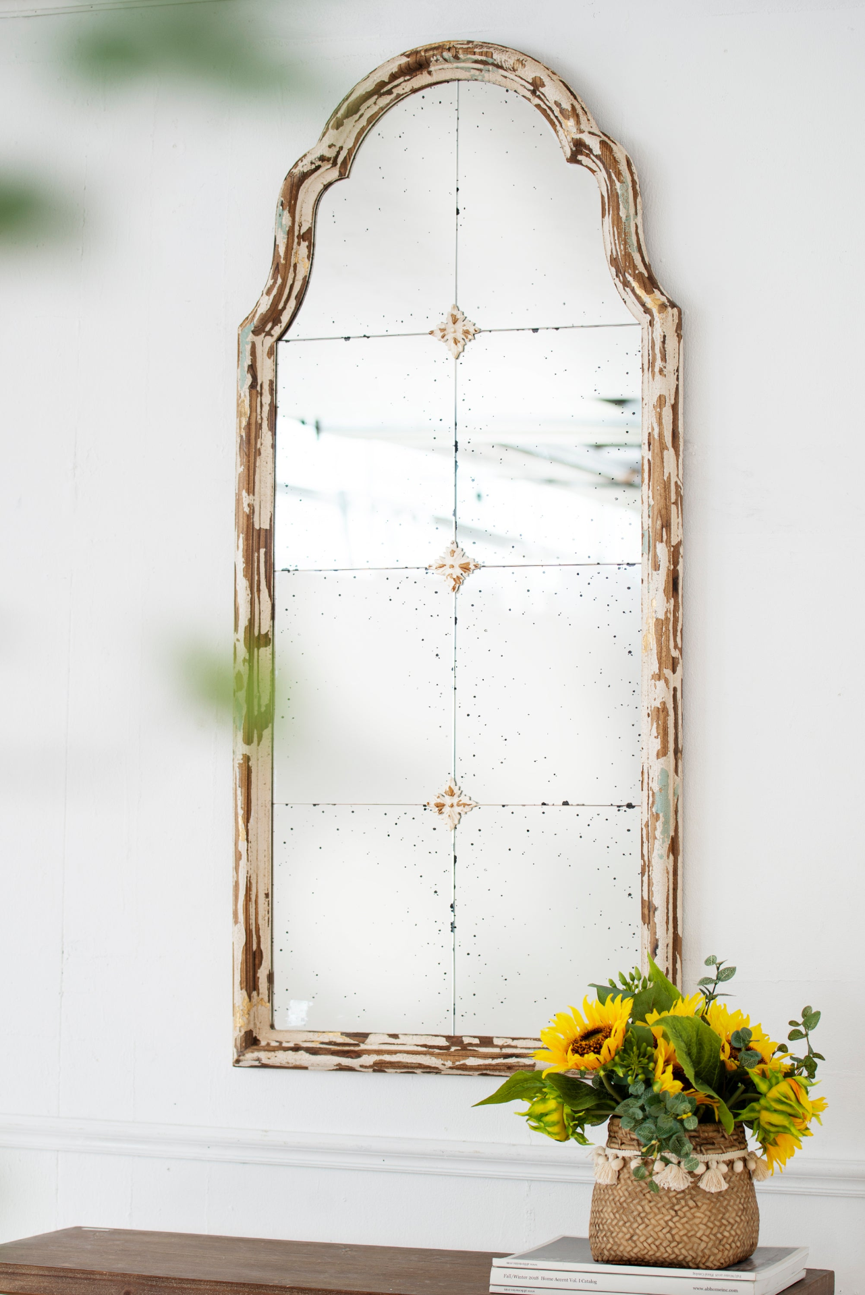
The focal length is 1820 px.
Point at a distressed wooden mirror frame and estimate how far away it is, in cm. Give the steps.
Position in the image: (258, 554)
Endpoints: (405, 1068), (498, 49)
Span in pixels = sqrt((498 - 405)^2 + (1068 - 49)^2) = 1023 px
Actual span ≈ 134.4 cm
Distance = focal length * actual span / span in pixels = 1820 * 134.4 / 1023 = 239.1 cm
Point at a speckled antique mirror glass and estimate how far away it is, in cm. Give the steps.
Position in the image: (446, 605)
Endpoints: (430, 1063), (469, 46)
Span in pixels = sqrt((469 - 430)^2 + (1063 - 46)^2) = 1018 px
Actual span ≈ 134.8 cm
Distance = focal length * actual span / span in pixels = 1820 * 134.8 / 1018 = 241.0 cm
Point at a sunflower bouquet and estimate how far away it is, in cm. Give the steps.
Position in the image: (671, 1078)
Endpoints: (477, 1103), (824, 1099)
Span in pixels = sqrt((824 - 477)^2 + (1103 - 1099)^2) = 347 px
Actual span ≈ 36.0 cm
Distance = focal length * actual span / span in pixels = 1820 * 36.0 / 347 = 188.8 cm
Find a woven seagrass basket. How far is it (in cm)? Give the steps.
Position in the image: (675, 1211)
Endpoints: (590, 1221), (755, 1202)
Span in pixels = sqrt((755 - 590)^2 + (1221 - 1202)^2) = 166 px
Actual span ≈ 17.5 cm
Distance = focal length * actual span / span in pixels = 1820 * 17.5 / 166 = 191.9 cm
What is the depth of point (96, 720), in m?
2.488
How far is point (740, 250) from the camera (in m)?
2.385
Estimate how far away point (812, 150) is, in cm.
237.3
